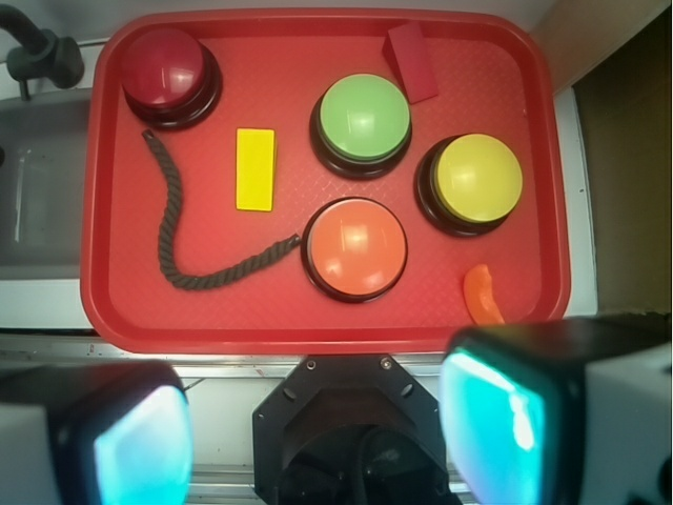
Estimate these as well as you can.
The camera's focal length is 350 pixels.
Prompt: Looking at this image, is the yellow wedge placed to the right or the left of the pale green button?
Response: Left.

Prompt: Would the gripper, opening to 20 cm, be wide enough for the pale green button? (Y/N)
Response: Y.

Prompt: Is the yellow wedge narrow enough for a 5 cm grip? (Y/N)
Response: Y.

Prompt: vertically in the picture, does the yellow wedge go down or up to reach the red tray near [314, 321]?
Response: Down.

Prompt: The spot occupied by the red tray near [314, 321] is where the pale green button near [362, 118] needs to end up; what move in the camera's left/right, up/down and forward/back directions gets it there? (Unit: centimetres)
Response: 3.7 cm to the left, 16.2 cm down, 1.8 cm forward.

